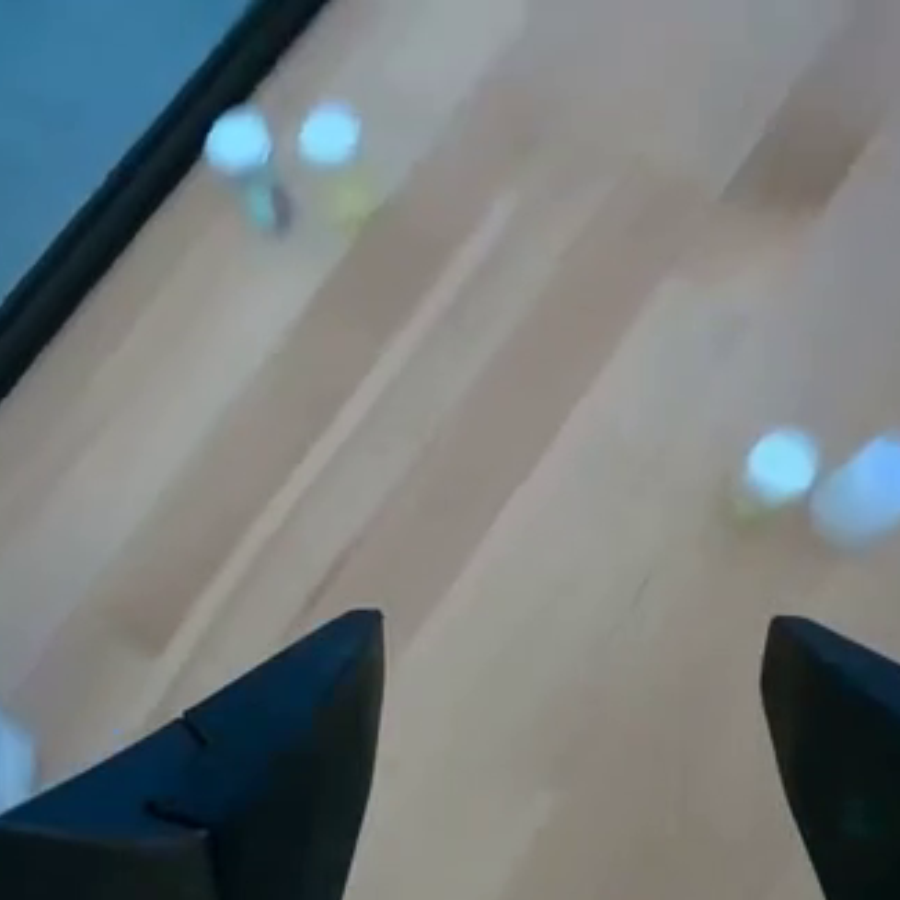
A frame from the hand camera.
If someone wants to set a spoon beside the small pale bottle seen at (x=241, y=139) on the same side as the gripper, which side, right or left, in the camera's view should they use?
Right.
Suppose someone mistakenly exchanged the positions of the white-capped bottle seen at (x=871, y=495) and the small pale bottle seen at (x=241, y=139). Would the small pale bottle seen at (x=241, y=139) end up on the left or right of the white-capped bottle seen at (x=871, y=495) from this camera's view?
Right.
